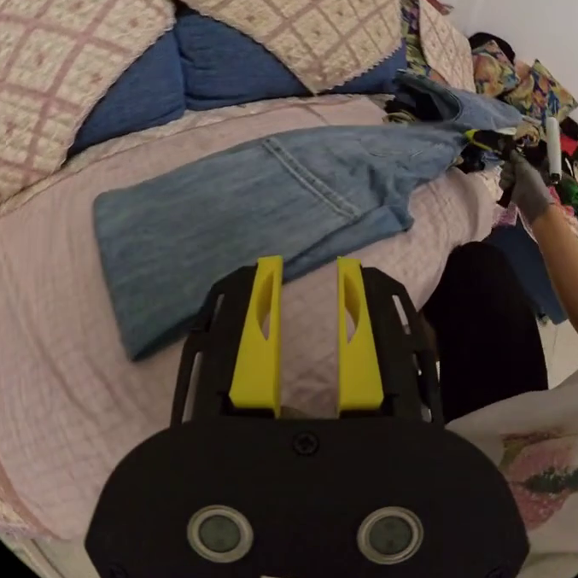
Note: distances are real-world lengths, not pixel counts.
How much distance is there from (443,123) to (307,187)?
0.680m

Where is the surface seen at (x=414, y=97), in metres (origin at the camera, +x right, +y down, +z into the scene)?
(0.546, -0.829, 0.750)

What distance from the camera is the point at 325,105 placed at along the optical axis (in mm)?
782

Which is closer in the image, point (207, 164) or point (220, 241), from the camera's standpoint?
point (220, 241)

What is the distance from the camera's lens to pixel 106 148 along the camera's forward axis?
1.731ft

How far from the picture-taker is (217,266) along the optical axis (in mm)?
371

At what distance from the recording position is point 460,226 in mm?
583

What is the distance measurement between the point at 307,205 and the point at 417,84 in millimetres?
892

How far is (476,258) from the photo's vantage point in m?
0.464

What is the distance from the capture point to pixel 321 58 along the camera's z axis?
670mm

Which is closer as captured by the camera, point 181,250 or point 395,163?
point 181,250

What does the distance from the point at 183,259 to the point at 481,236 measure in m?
0.942

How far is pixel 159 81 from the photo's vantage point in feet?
1.665

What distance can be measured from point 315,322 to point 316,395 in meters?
0.115

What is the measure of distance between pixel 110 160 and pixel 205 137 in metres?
0.280

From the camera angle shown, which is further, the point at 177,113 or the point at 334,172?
the point at 177,113

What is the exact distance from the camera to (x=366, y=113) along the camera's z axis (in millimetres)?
811

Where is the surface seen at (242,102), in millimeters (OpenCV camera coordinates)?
(-192, -688, 727)

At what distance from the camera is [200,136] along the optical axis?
576 mm

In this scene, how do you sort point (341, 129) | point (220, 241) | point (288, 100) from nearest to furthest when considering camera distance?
1. point (220, 241)
2. point (341, 129)
3. point (288, 100)

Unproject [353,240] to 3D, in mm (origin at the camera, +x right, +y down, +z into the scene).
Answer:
(123, -92, 447)

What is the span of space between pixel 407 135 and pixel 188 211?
2.429ft

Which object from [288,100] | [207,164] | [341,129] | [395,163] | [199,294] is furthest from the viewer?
[288,100]
